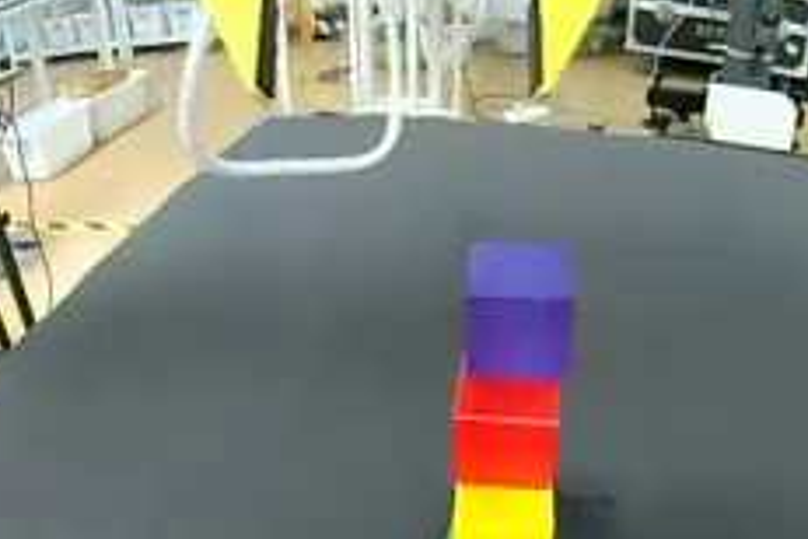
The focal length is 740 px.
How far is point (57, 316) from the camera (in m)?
0.448
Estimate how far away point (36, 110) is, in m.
2.546
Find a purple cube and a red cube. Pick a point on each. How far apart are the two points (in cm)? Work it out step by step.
Purple cube: at (515, 281), depth ≈ 21.3 cm
Red cube: at (501, 421), depth ≈ 21.3 cm
Gap across the image ≈ 4.1 cm
Depth gap = 21.3 - 21.3 = 0.0 cm
Total distance = sqrt(gap across the image^2 + depth gap^2) = sqrt(4.1^2 + 0.0^2) = 4.1 cm
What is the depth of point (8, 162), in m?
2.350
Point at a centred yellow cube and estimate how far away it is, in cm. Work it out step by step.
Position in the image: (501, 526)
Edges: (452, 533), (553, 538)
Apparent size = sqrt((553 - 452)^2 + (538 - 533)^2) = 101 px
Actual size ≈ 3.2 cm
Depth = focal length * actual size / apparent size = 740 * 3.2 / 101 = 23.4 cm
